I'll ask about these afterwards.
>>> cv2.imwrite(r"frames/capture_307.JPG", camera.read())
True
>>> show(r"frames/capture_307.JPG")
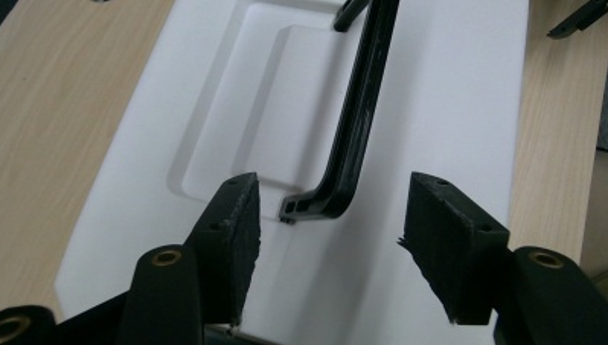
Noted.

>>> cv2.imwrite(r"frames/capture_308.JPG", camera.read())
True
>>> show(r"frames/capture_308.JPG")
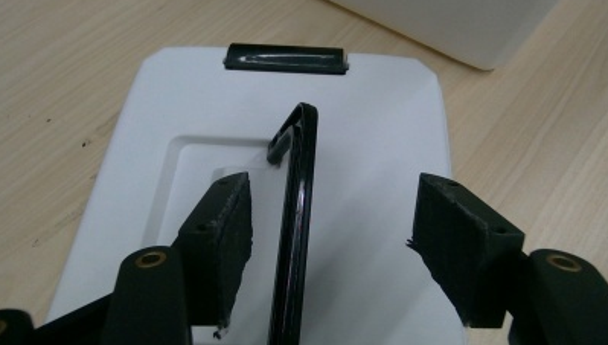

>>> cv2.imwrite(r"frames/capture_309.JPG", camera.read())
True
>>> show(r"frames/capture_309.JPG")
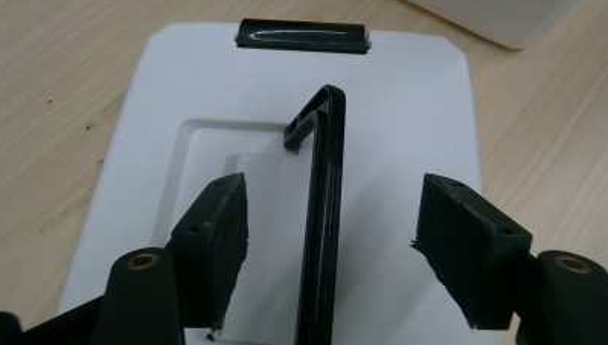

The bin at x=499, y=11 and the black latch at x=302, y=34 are 0.11 metres apart.
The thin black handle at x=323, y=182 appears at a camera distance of 0.10 metres.
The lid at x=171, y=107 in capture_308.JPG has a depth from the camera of 0.18 metres.
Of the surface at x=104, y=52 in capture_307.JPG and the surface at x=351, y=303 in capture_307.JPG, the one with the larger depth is the surface at x=104, y=52 in capture_307.JPG.
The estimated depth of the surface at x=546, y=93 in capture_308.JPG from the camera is 0.21 metres.
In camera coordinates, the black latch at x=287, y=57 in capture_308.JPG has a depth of 0.19 metres.
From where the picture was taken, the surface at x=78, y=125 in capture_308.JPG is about 0.21 metres away.
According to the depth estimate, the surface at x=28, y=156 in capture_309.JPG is 0.19 metres from the camera.
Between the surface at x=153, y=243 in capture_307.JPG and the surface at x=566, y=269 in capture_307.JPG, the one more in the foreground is the surface at x=566, y=269 in capture_307.JPG.
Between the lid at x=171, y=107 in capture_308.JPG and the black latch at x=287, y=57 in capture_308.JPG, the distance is 0.07 metres.
